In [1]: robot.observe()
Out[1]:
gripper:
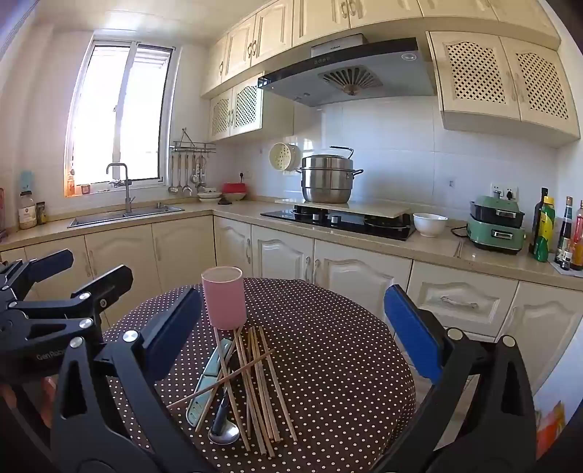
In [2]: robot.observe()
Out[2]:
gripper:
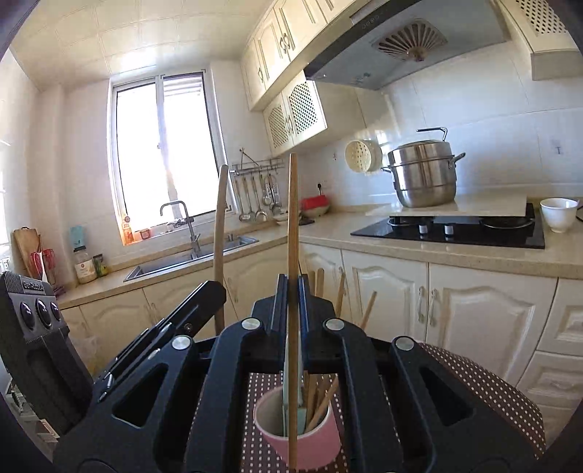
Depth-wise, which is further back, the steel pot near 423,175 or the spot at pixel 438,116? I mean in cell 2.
The spot at pixel 438,116, I'd say.
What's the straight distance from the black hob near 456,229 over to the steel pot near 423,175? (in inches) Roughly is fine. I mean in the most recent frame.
I'd say 10 inches.
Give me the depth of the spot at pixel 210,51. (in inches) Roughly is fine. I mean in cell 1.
Around 60 inches.
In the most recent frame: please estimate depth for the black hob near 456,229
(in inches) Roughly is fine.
It's about 22 inches away.
